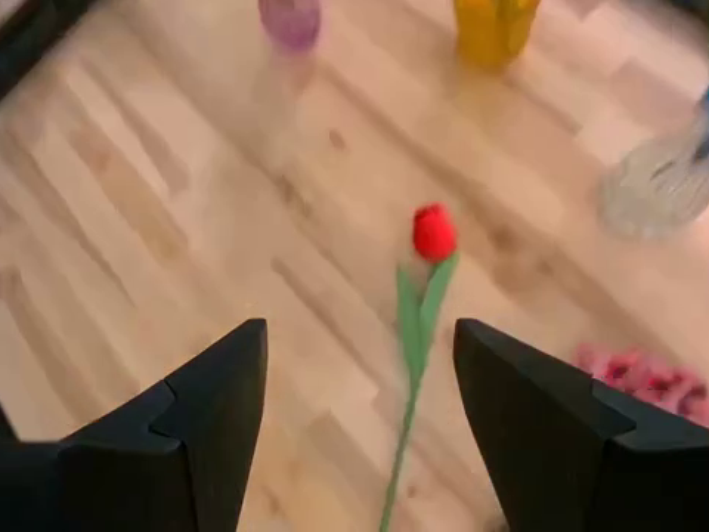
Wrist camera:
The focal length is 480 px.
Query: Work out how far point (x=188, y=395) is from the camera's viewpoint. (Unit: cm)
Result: 6.8 cm
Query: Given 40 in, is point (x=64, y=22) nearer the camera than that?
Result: Yep
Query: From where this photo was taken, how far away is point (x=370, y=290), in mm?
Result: 432 mm
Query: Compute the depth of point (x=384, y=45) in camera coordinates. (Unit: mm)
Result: 476 mm
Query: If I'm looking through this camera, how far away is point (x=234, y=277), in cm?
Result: 46.4 cm
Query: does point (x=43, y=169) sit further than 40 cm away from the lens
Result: Yep
